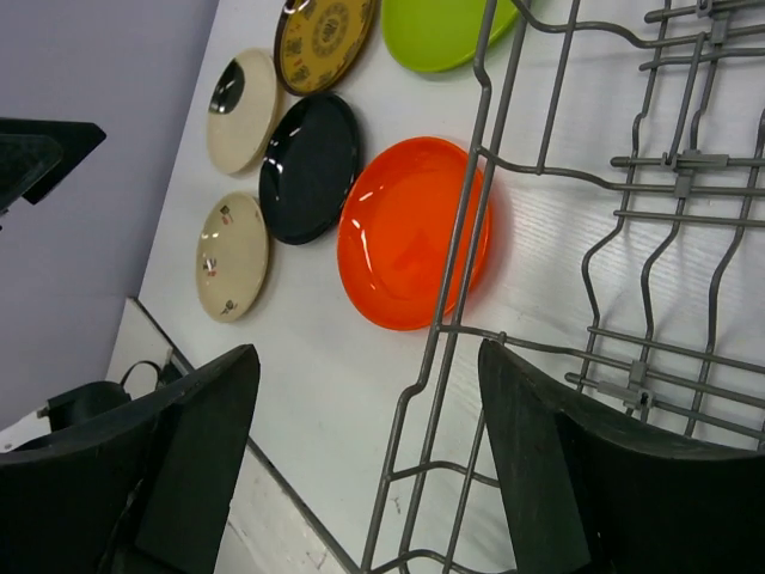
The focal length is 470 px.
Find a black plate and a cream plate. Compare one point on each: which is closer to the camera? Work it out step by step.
Black plate: pixel (312, 162), depth ~ 46.8 cm
Cream plate: pixel (232, 250), depth ~ 55.6 cm
Comparison: 46.8 < 55.6
Closer: black plate
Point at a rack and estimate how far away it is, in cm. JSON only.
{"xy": [689, 162], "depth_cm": 24.9}
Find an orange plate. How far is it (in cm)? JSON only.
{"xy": [397, 221], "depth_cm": 38.7}
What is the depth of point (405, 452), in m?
0.366
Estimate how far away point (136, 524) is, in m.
0.076
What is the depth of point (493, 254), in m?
0.332
